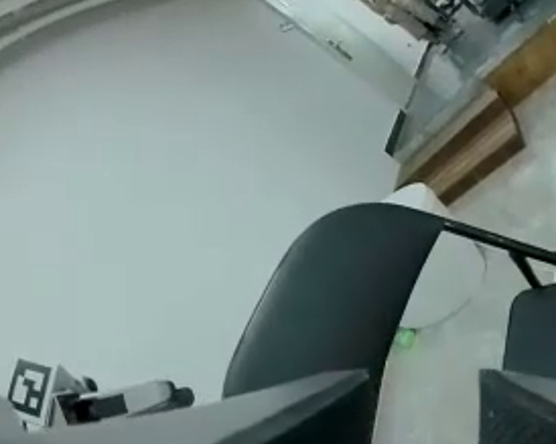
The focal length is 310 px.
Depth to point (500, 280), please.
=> Close to 37.6 inches.
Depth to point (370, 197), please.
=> Close to 82.0 inches.
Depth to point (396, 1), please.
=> Close to 132.7 inches.
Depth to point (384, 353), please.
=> Close to 14.6 inches.
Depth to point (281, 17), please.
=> Close to 119.2 inches.
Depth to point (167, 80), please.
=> Close to 77.1 inches.
